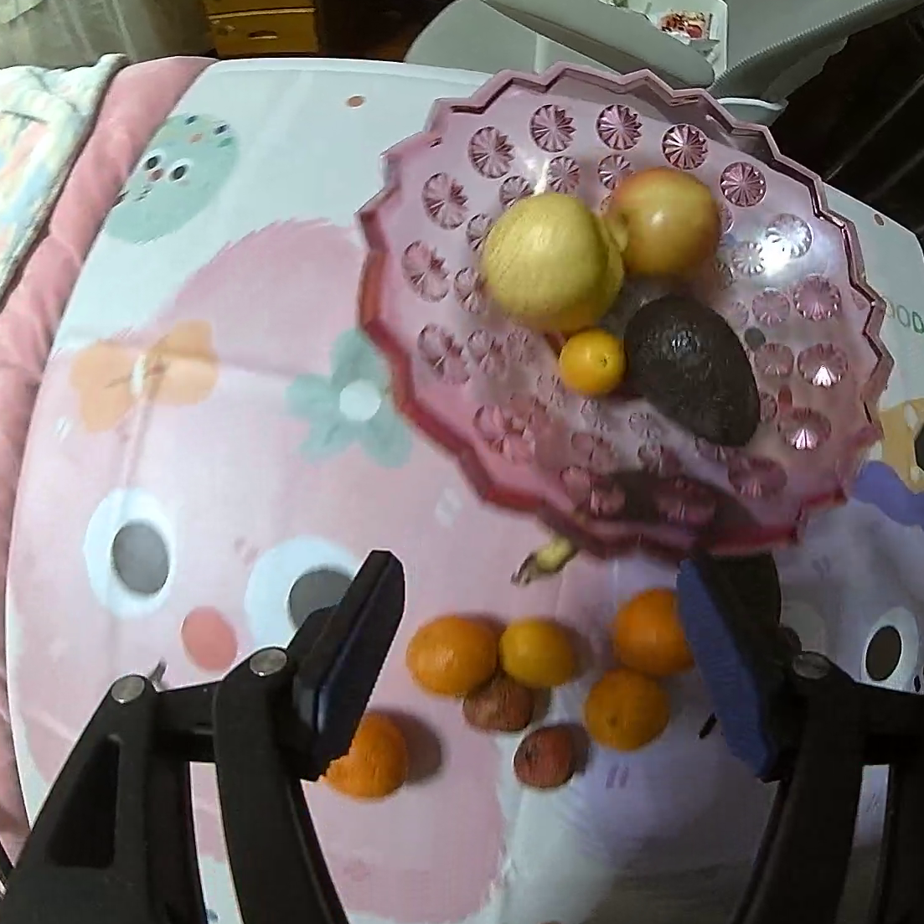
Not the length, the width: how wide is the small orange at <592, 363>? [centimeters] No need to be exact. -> Somewhere near 3cm.
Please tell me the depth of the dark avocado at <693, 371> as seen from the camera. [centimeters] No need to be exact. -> Around 23cm.
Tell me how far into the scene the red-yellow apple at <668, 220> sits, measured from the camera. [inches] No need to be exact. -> Its depth is about 9in.
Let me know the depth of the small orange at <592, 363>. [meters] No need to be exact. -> Depth: 0.24m.
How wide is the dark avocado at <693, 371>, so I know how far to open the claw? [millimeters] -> Around 76mm across.
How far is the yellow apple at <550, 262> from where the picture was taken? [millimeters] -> Maybe 219mm.
